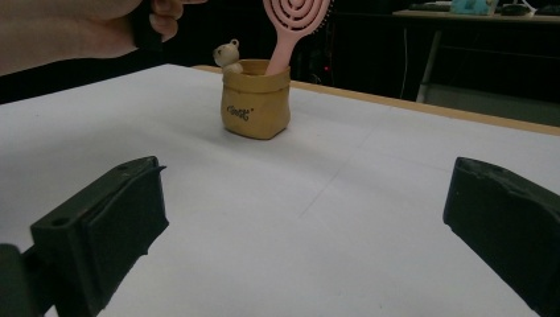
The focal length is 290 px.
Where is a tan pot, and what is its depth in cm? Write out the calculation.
Position in the image: (255, 94)
Edges: (222, 99), (287, 99)
Apparent size = 287 - 222 = 65 px
Physical size ≈ 7.6 cm
Depth = focal length * physical size / apparent size = 290 * 7.6 / 65 = 33.9 cm
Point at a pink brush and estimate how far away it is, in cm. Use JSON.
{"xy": [296, 16], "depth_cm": 29.2}
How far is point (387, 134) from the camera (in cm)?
35.2
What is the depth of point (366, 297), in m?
0.167
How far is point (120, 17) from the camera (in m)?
0.252
